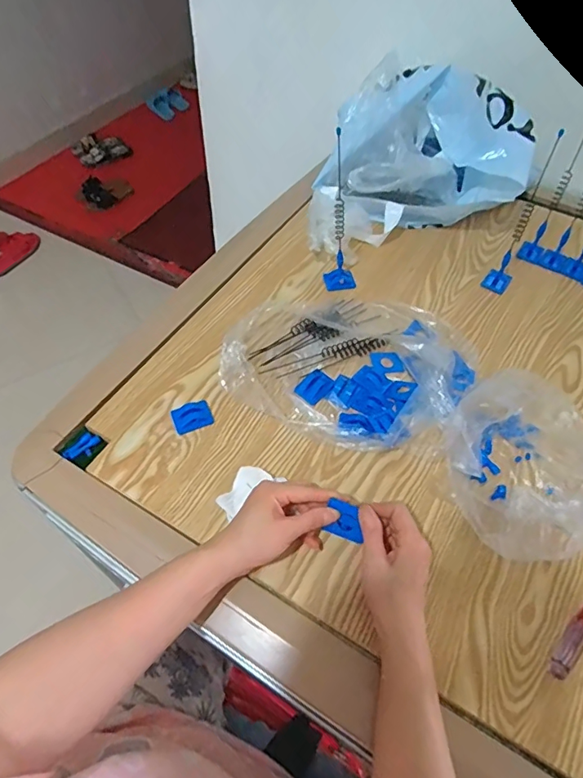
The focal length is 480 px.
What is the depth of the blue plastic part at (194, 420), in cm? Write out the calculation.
Edges: (172, 424), (210, 409)
Physical span ≈ 4.8 cm
Span in the image = √((210 − 172)² + (424 − 409)²) = 41 px
Distance from the camera = focal length × physical span ÷ span in the image = 480 × 4.8 ÷ 41 = 56.2 cm
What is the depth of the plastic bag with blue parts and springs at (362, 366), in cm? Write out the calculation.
Edges: (220, 356), (474, 384)
Physical span ≈ 31.6 cm
Span in the image = √((474 − 220)² + (384 − 356)²) = 256 px
Distance from the camera = focal length × physical span ÷ span in the image = 480 × 31.6 ÷ 256 = 59.2 cm
